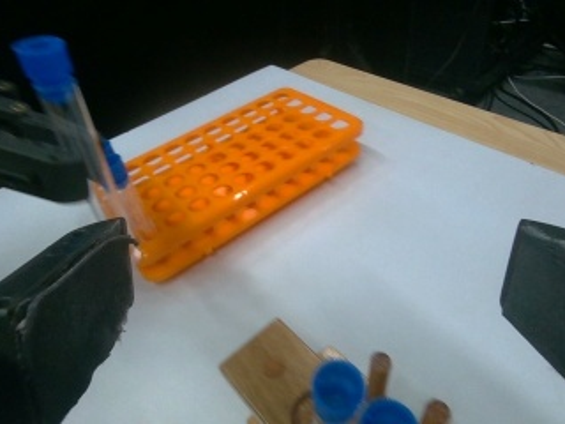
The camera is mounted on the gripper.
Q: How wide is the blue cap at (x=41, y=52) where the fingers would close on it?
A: 15mm or so.
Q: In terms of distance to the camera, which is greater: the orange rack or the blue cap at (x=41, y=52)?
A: I'd go with the orange rack.
